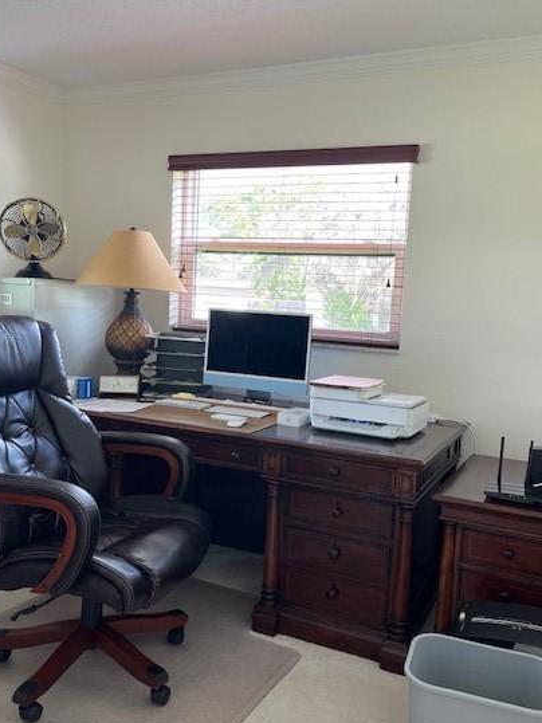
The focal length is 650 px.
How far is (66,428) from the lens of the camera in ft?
7.67

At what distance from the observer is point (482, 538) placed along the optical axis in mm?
2075

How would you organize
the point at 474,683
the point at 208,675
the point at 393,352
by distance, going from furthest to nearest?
the point at 393,352 → the point at 208,675 → the point at 474,683

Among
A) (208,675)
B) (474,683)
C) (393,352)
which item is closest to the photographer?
(474,683)

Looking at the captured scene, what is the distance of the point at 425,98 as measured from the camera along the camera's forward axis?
2807mm

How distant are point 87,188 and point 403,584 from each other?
107 inches

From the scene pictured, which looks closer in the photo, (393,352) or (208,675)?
(208,675)

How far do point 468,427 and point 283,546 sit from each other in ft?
3.24

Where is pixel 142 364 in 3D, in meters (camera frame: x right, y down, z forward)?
(-0.61, 0.01, 3.15)

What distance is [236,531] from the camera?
3.13 meters

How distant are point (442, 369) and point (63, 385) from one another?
5.17 feet

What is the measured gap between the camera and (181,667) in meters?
2.14

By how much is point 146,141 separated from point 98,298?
0.87 m

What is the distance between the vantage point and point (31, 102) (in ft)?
11.7

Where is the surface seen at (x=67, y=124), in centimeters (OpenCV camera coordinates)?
(-115, -135, 374)

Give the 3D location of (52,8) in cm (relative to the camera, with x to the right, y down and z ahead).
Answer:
(-85, -138, 258)

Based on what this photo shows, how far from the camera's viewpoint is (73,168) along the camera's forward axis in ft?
12.3

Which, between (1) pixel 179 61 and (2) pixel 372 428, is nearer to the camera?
(2) pixel 372 428

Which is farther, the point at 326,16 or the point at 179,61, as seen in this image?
the point at 179,61

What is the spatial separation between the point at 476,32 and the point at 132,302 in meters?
1.86

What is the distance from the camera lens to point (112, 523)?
2.21 m

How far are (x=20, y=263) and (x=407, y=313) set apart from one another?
2116 mm

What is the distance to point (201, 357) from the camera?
120 inches
